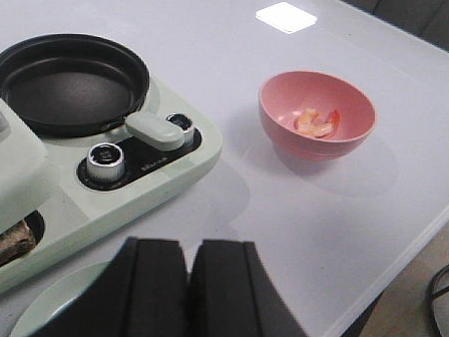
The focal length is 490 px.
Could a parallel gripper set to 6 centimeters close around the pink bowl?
no
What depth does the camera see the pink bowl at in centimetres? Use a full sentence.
The camera is separated from the pink bowl by 61.8 centimeters.
